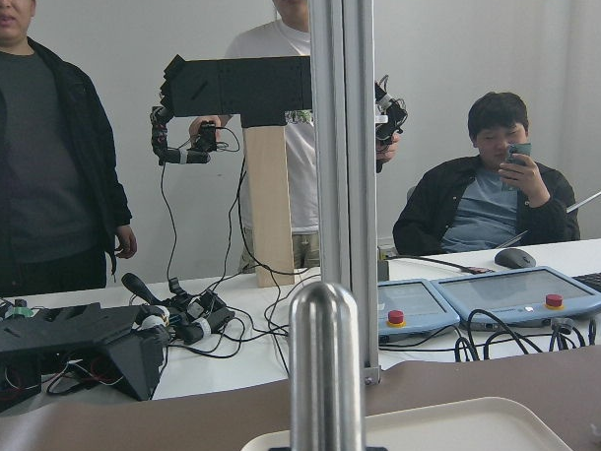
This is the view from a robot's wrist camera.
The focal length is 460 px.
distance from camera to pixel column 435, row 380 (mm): 556
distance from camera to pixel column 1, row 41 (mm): 1174
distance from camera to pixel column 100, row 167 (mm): 1380
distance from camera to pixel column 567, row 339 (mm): 725
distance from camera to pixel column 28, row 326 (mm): 722
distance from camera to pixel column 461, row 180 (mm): 1713
